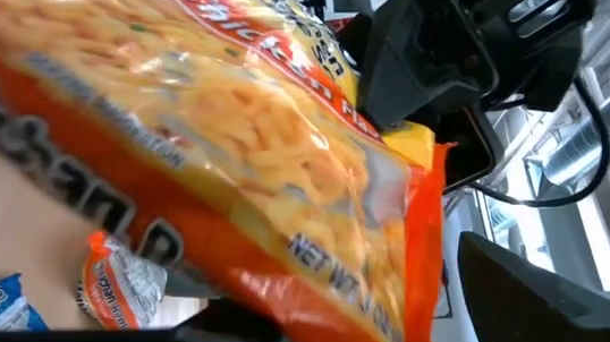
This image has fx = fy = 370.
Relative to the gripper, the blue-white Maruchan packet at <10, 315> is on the left.
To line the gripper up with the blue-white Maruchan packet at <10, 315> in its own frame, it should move 9.9 in to the left and 4.7 in down.
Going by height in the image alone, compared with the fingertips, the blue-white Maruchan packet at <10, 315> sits lower.
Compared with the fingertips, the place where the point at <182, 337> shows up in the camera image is lower.
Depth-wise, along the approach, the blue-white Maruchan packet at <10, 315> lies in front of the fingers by 4.6 in.
